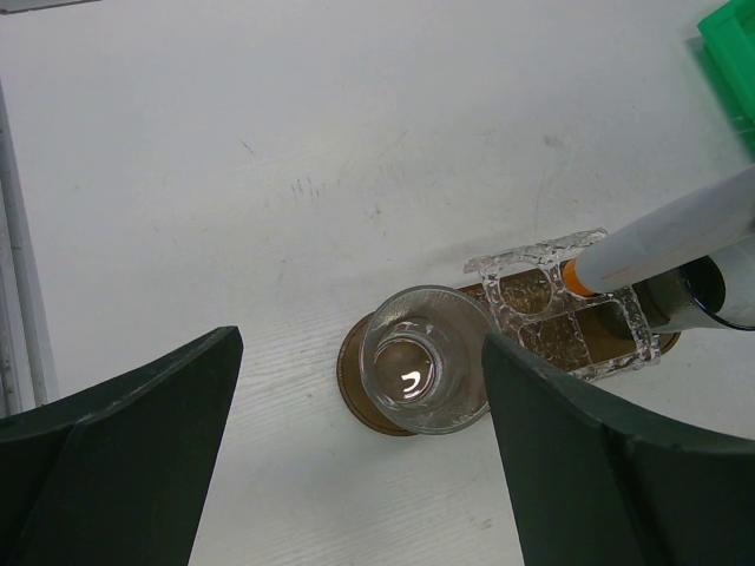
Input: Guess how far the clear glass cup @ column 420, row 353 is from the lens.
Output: 33.6 centimetres
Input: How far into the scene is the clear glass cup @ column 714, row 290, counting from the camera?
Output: 34.3 centimetres
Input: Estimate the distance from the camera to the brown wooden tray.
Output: 31.9 centimetres
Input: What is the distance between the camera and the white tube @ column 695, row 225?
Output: 21.0 centimetres
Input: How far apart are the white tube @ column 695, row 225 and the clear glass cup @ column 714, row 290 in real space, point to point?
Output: 17.3 centimetres
